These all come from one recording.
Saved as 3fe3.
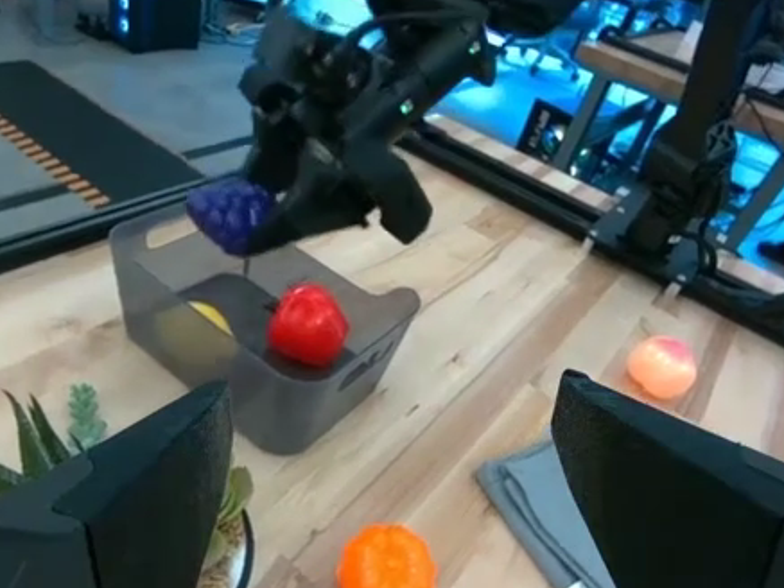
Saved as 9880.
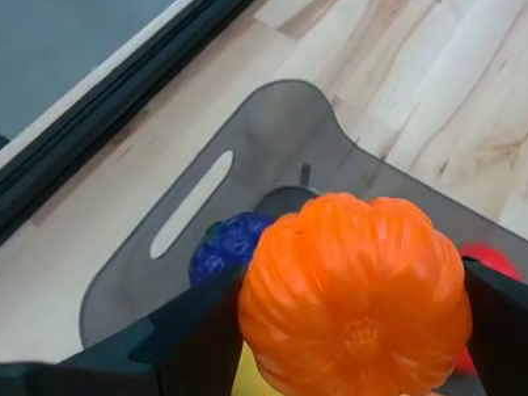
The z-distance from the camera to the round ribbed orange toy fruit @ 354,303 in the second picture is 8 cm.
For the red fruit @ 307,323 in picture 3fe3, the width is 6 cm.
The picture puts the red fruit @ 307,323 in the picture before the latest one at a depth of 42 cm.
